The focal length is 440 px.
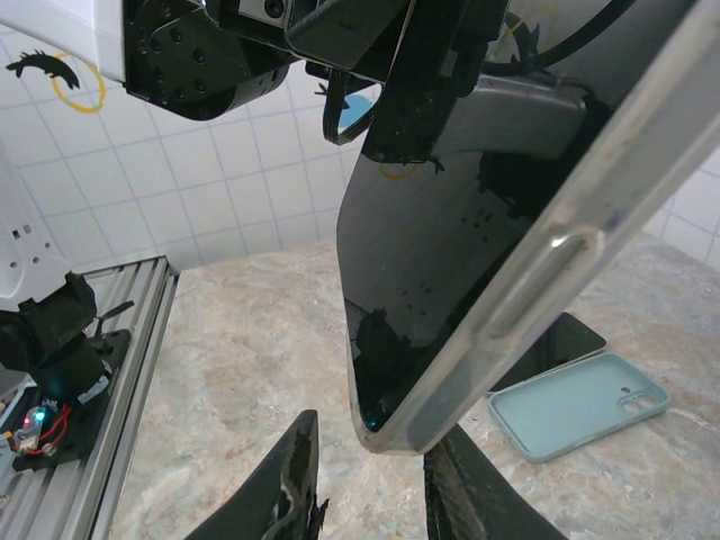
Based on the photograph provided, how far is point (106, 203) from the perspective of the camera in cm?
70.9

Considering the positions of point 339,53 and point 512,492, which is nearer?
point 512,492

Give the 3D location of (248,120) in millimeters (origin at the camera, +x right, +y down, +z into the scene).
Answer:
(-184, -237, 696)

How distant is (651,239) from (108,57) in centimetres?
68.6

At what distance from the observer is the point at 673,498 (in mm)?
323

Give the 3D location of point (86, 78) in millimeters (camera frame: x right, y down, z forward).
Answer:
(-396, -274, 619)

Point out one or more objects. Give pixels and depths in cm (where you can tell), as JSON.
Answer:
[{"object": "phone", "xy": [450, 259]}, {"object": "teal case", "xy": [579, 405], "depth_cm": 40.0}]

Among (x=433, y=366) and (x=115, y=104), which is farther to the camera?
(x=115, y=104)

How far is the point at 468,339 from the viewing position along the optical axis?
6.1 cm

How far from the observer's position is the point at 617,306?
514mm

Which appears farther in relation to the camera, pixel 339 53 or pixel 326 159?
pixel 326 159

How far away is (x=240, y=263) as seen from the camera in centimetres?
72.3

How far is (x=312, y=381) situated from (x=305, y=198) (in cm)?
39.8

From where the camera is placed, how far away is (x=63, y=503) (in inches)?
15.12

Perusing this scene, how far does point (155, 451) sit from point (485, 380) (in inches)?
17.56

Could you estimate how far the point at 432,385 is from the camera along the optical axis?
6.8 centimetres

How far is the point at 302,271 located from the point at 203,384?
0.239 m

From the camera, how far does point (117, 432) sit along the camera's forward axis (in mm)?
450
